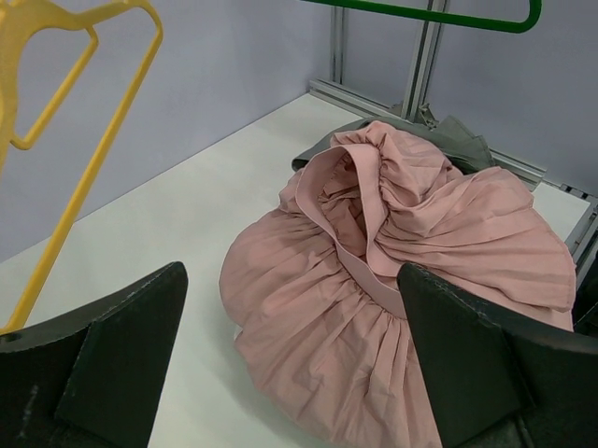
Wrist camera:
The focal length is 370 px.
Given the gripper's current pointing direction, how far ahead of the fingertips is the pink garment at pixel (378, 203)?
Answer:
~15.7 cm
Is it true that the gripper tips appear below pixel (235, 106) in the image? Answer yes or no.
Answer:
yes
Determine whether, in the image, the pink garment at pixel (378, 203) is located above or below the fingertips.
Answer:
above
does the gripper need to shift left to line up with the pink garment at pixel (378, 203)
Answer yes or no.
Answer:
no
